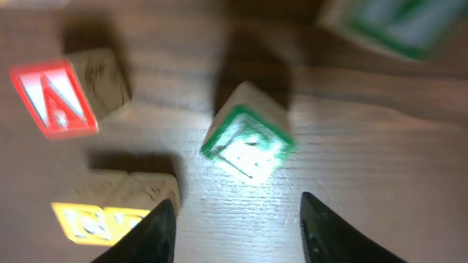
If a hook dragged the green-faced cube at [400, 28] horizontally until it reached the nearer side edge of the picture, would it move right or left?
Right.
Was the camera aimed too far left to have the green-faced cube at [400, 28] centred?
Yes.
If this photo were mirrored left to right, would the block at [72, 90] end up on the left half?
No.
